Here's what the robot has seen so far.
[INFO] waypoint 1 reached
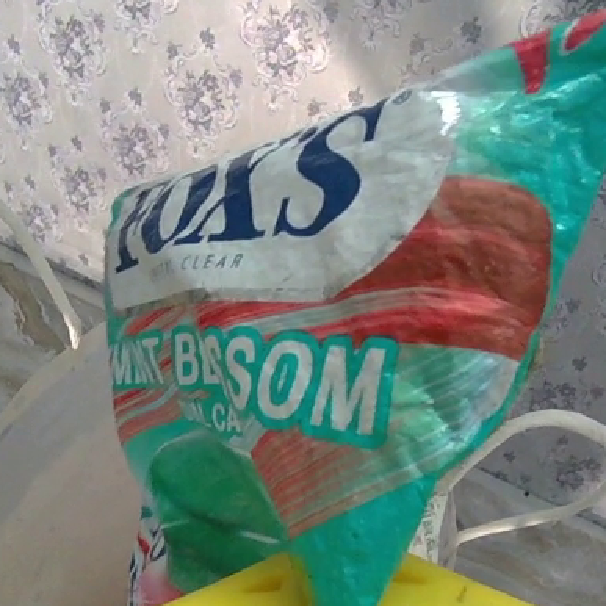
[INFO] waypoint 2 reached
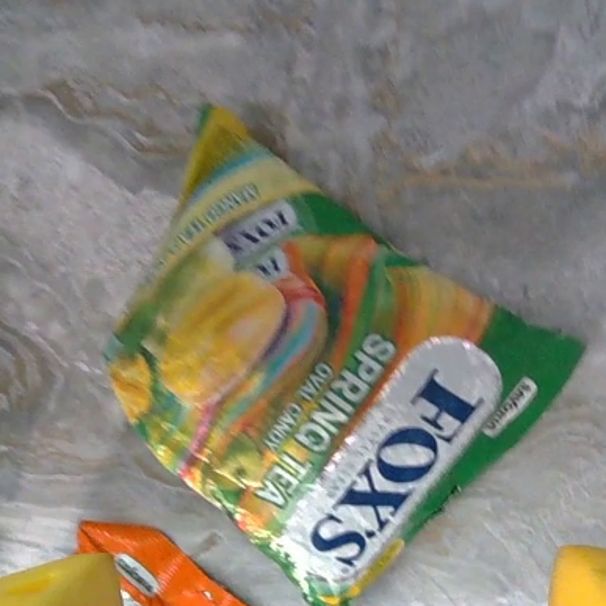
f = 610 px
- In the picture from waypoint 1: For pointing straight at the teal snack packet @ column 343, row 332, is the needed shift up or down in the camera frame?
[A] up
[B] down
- A
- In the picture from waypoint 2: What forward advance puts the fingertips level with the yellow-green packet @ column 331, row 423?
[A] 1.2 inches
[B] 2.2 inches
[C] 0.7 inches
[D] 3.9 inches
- D
